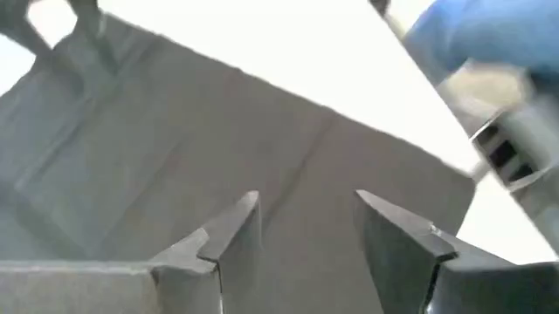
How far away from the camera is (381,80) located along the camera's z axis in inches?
9.44

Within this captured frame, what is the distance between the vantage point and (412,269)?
6.8 cm

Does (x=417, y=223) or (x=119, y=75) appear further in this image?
(x=119, y=75)

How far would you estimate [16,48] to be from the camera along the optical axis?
347mm

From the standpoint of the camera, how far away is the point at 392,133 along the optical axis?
220 mm

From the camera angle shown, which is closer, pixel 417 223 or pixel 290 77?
pixel 417 223

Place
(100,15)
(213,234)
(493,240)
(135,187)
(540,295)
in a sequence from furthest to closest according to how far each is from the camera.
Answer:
(100,15) > (135,187) > (493,240) > (213,234) > (540,295)

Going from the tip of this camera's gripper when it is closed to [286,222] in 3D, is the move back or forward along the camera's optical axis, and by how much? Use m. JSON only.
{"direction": "forward", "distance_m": 0.100}

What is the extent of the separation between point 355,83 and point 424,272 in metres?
0.205

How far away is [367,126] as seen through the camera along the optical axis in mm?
227

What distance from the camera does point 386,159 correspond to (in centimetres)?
21.4

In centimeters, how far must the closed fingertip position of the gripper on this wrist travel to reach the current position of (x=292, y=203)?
10.6

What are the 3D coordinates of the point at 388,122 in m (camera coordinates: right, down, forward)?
(0.084, -0.030, 0.224)

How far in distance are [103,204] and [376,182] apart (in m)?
0.229

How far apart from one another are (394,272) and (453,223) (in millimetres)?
139

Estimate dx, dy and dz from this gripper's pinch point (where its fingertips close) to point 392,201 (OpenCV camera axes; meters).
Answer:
(0.069, 0.011, 0.091)

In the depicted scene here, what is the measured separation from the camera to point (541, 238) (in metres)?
0.172

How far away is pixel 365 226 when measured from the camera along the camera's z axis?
96 millimetres

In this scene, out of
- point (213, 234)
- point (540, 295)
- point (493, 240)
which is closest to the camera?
point (540, 295)

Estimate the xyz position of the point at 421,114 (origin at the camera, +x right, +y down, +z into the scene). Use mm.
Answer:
(109, -35, 220)

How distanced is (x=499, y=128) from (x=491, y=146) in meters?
0.015

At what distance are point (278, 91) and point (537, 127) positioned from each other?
0.607ft

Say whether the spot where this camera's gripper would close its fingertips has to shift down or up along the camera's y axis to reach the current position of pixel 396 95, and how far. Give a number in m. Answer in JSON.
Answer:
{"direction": "up", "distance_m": 0.072}

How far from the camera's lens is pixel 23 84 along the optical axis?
320 mm

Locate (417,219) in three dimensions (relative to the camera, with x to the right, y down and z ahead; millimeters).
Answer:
(38, 17, 80)

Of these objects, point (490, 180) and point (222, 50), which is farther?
point (222, 50)

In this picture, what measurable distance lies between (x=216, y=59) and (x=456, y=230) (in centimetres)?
25.7
